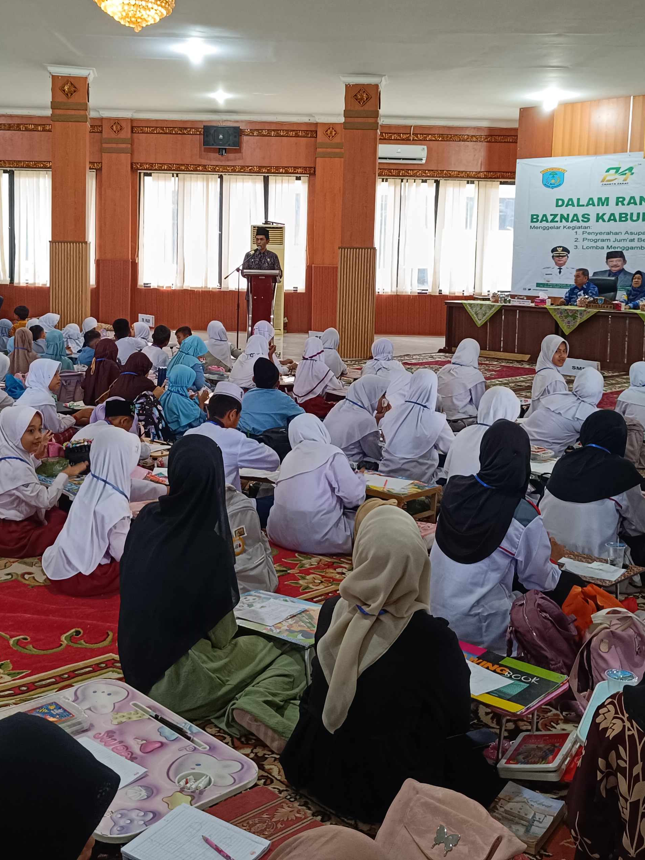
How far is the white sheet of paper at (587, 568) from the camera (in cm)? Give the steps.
Opposite edges: (557, 560), (623, 575)
Real size ≈ 26.0 cm
Size in the image = √((623 − 557)² + (575 − 560)²) = 68 px
Focal length ≈ 890 px
Distance from the camera = focal length × real size / size in the image = 890 × 26.0 / 68 = 340.3 cm
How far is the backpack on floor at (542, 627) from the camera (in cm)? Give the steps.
Opposite edges: (510, 617), (578, 643)
Real size ≈ 25.2 cm
Size in the image = √((578 − 510)² + (643 − 617)²) = 73 px
Distance from the camera = focal length × real size / size in the image = 890 × 25.2 / 73 = 307.2 cm
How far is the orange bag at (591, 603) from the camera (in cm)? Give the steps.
Opposite edges: (580, 638), (623, 603)
Real size ≈ 20.2 cm
Size in the image = √((623 − 580)² + (638 − 603)²) = 55 px
Distance from the camera = focal length × real size / size in the image = 890 × 20.2 / 55 = 326.9 cm
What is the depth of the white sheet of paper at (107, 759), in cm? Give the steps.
Opposite edges: (75, 739), (141, 776)
Real size ≈ 18.9 cm
Size in the image = √((141 − 75)² + (776 − 739)²) = 76 px
Distance from the camera = focal length × real size / size in the image = 890 × 18.9 / 76 = 221.3 cm
